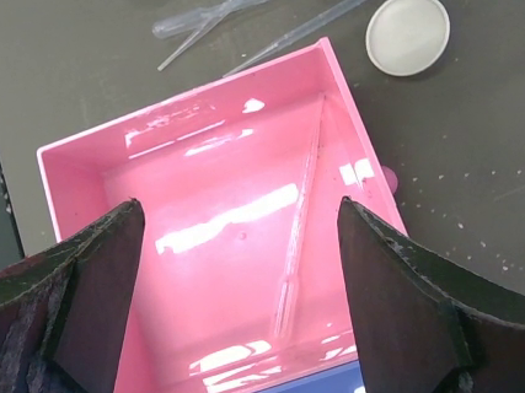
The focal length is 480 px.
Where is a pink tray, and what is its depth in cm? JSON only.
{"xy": [240, 166], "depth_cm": 31.0}
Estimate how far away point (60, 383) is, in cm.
8.4
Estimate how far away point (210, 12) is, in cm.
34.0
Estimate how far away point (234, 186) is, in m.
0.308
